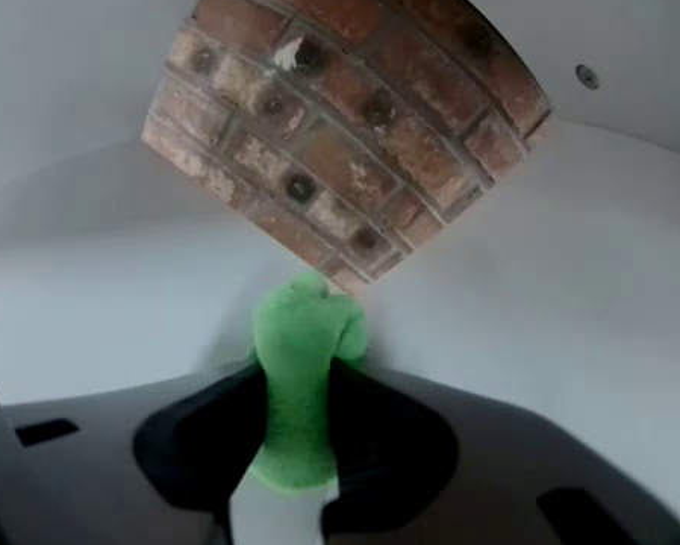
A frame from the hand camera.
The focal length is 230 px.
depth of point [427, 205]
Approximately 248 millimetres.
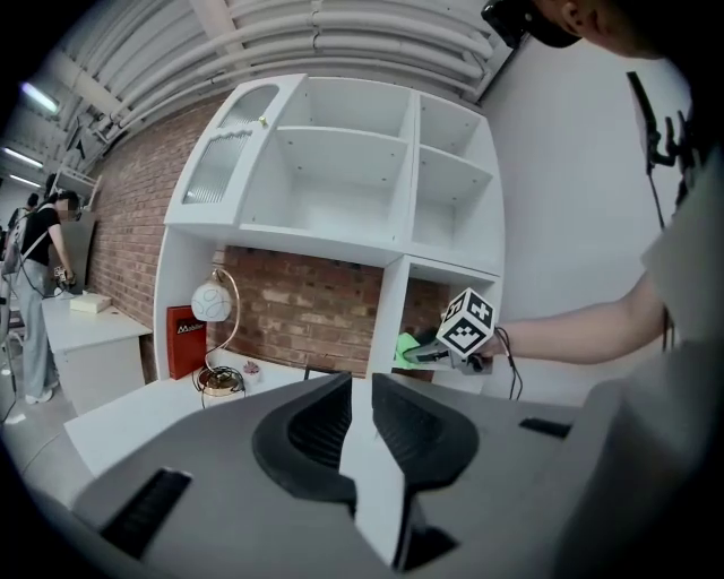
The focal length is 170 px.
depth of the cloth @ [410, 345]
Approximately 358 millimetres.
